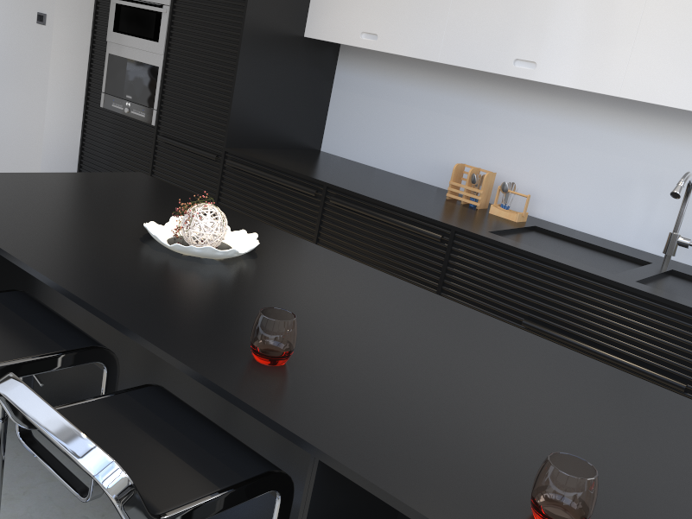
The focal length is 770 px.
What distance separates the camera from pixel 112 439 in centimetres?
141

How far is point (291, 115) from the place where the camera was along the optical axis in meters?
4.55

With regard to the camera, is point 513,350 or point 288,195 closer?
point 513,350

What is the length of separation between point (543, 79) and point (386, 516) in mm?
2520

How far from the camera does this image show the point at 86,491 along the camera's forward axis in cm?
196

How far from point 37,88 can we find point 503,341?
3.97m

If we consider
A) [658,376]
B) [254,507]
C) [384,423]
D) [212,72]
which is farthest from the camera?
[212,72]

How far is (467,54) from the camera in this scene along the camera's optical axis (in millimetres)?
3773

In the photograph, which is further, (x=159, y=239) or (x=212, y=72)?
(x=212, y=72)

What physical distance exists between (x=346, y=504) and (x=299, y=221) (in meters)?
2.60

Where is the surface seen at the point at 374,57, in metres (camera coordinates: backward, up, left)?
(-4.54, 1.20, -0.17)

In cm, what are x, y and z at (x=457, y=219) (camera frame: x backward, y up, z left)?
(-352, 18, -51)

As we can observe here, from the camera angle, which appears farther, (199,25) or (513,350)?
(199,25)

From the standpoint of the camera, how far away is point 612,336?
2986mm

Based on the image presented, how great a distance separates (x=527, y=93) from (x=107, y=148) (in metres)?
2.68

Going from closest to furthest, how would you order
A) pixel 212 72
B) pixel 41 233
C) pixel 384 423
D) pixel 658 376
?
pixel 384 423 < pixel 41 233 < pixel 658 376 < pixel 212 72

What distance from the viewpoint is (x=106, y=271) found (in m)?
1.94

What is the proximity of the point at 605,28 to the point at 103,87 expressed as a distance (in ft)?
10.2

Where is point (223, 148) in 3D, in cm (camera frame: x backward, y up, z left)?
(-423, 62, 68)

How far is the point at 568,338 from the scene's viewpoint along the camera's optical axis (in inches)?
121

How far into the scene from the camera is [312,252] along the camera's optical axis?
250 cm

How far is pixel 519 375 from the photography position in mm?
1822

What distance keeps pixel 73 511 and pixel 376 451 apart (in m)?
1.41
